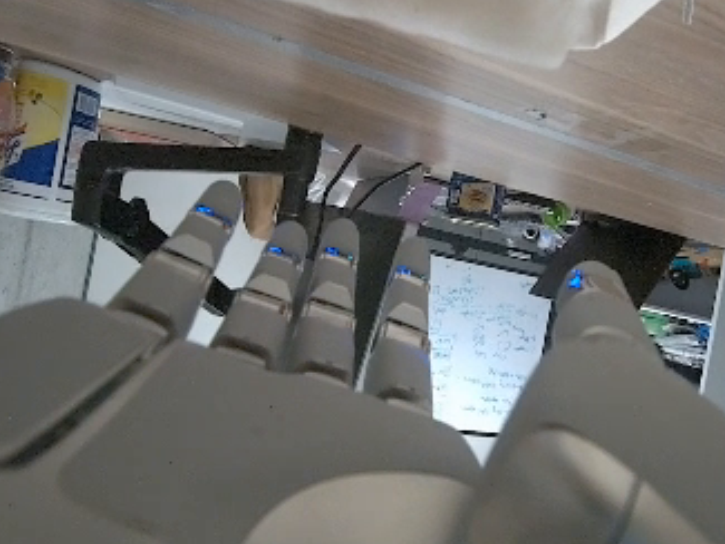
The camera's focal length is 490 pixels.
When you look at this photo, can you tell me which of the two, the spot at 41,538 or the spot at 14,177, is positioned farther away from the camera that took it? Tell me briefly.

the spot at 14,177

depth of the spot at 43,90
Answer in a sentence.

It's 72.6cm away.

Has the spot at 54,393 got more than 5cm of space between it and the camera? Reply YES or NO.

YES

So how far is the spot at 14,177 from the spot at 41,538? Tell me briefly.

roughly 80.9cm

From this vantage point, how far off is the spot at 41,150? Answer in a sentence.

It's about 73.2cm away.

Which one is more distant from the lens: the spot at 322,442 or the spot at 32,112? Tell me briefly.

Farther: the spot at 32,112

